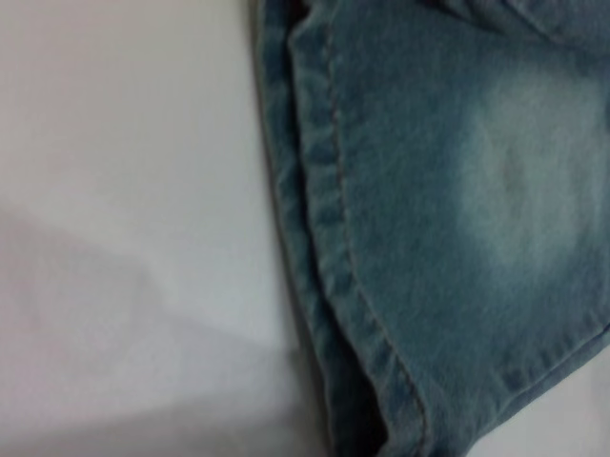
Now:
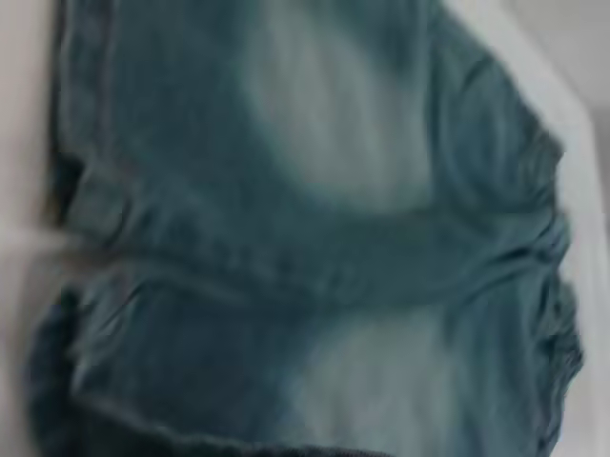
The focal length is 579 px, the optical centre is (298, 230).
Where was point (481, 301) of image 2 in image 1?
out of view
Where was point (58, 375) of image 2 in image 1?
[283, 32]
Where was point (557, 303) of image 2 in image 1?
out of view
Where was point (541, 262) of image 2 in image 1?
out of view
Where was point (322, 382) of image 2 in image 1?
[495, 129]
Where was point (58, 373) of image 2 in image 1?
[283, 30]
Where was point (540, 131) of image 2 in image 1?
out of view
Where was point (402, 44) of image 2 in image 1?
out of view
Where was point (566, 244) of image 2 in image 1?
out of view
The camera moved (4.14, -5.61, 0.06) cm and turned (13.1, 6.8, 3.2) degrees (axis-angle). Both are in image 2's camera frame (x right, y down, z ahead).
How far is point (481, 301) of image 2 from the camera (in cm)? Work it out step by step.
In image 1: out of view, so can't triangulate
Depth by eye ≈ 40.3 cm
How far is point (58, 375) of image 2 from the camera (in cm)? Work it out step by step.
In image 1: (283, 32)
Lens distortion: small
With the camera's turn undone = (283, 32) rotated by (-13.1, -6.8, -3.2) degrees = (209, 173)
Shift in y = 173 - 375 = -202 px
Pixels from centre = 173 - 230 = -57 px
Depth = (focal length · move down - pixels from centre · move ahead) / shift = (579 · (-5.61) - (-57) · 0.06) / (-202) = (-3248.19 - (-3.42)) / (-202) = -3244.77 / (-202) = 16.1 cm
